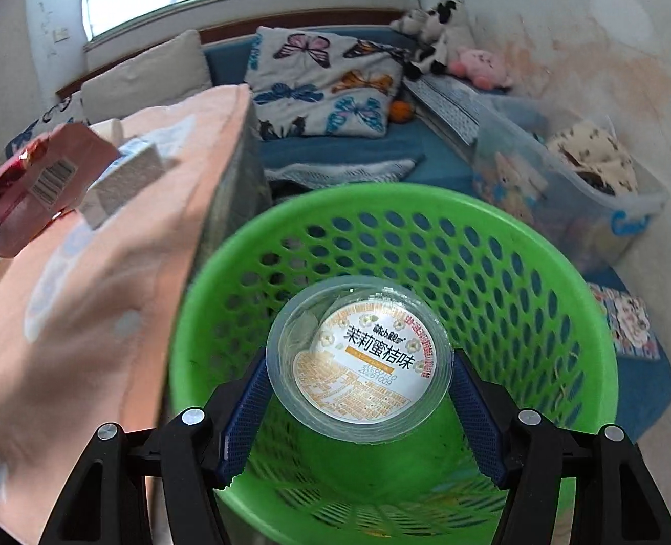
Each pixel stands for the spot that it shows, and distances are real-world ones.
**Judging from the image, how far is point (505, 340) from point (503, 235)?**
9.6 centimetres.

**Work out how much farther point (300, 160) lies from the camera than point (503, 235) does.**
66.5 centimetres.

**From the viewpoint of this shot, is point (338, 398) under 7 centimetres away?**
No.

